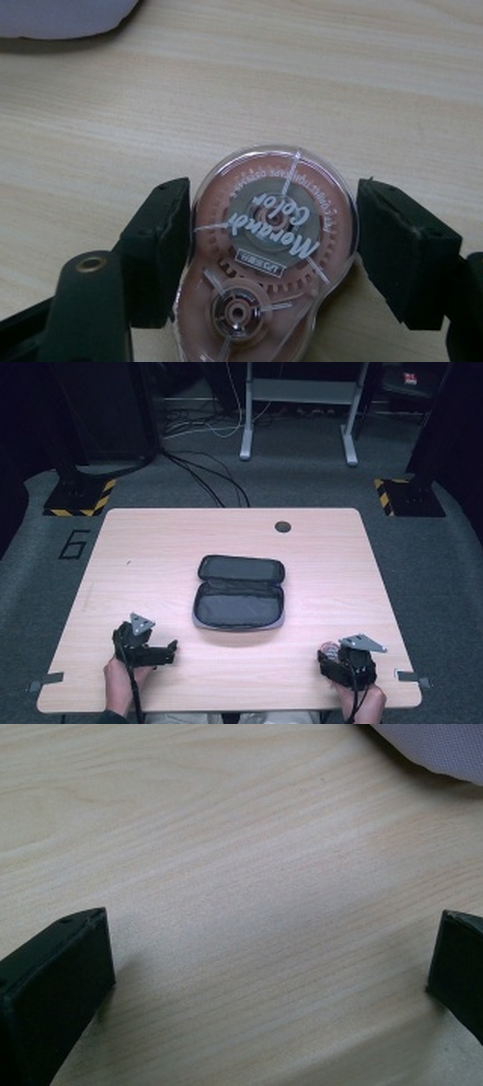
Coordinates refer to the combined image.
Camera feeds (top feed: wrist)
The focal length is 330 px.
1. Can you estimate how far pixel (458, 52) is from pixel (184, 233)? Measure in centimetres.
15.4 centimetres.
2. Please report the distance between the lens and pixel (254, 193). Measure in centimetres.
9.2 centimetres.
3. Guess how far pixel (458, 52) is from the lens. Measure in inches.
6.0 inches.
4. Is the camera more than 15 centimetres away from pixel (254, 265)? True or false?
False.
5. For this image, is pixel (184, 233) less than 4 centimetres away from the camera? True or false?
False.
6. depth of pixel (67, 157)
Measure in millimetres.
137 millimetres.
